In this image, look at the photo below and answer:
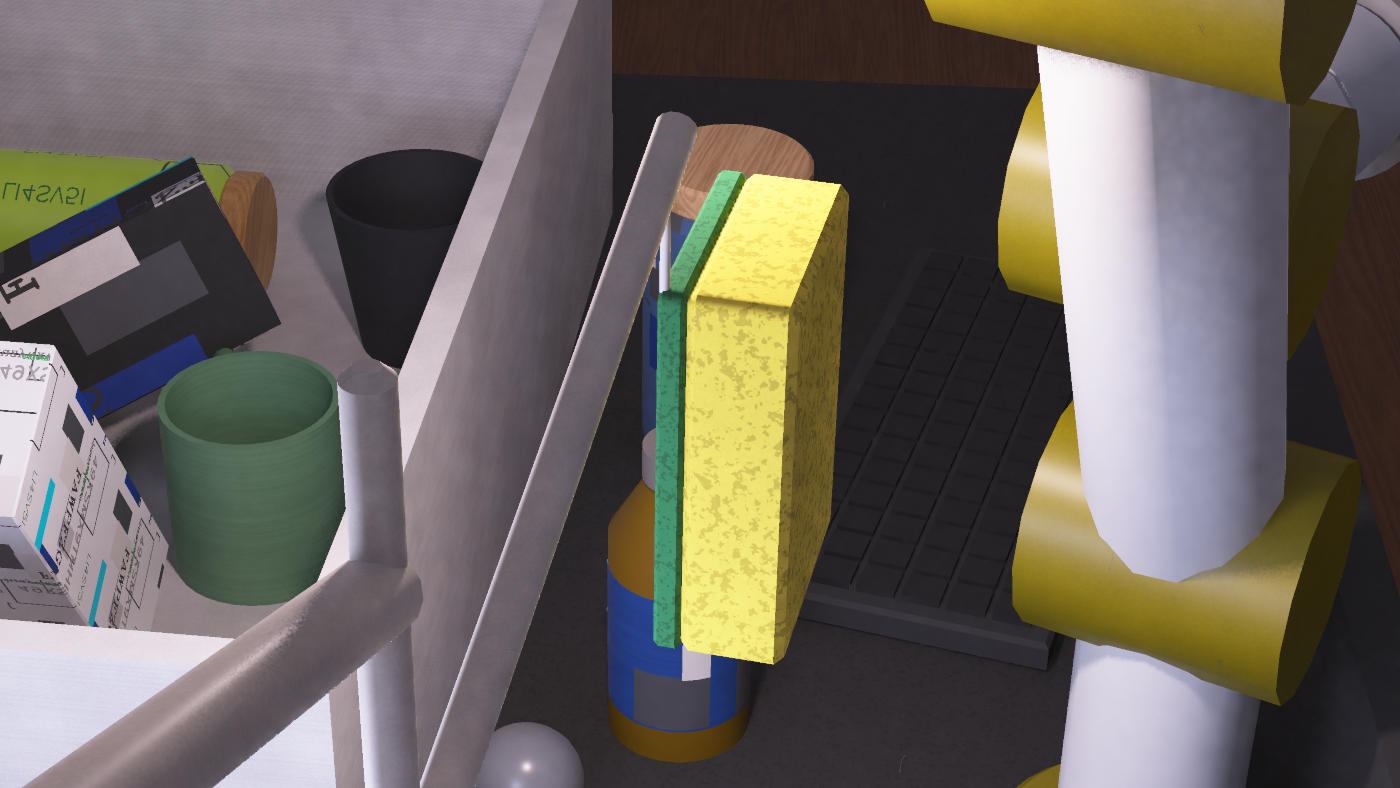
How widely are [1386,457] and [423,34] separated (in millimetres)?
1335

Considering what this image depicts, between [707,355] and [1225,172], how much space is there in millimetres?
174

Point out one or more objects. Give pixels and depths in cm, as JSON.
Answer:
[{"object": "sponge", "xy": [747, 413], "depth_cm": 52.7}, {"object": "box", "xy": [135, 288], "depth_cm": 109.0}]

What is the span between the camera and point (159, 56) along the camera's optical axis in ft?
4.282

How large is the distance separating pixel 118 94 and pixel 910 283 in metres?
0.421

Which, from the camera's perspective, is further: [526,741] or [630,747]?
[630,747]

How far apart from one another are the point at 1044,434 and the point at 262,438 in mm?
344

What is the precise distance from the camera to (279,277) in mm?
1273

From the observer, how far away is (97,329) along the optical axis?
1.090 metres

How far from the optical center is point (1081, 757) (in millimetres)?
850

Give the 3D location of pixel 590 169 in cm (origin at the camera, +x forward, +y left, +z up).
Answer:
(124.2, 5.3, 10.9)

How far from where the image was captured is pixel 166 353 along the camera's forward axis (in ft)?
3.611

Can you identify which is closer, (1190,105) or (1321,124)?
(1190,105)

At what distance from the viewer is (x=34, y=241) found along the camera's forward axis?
1.124 metres

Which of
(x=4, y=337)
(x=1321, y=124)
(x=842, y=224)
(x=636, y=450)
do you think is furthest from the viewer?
(x=636, y=450)

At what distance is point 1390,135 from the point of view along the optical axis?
860mm

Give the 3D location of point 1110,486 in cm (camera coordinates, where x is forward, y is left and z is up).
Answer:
(75.7, -12.2, -2.7)

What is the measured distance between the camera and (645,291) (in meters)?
1.111
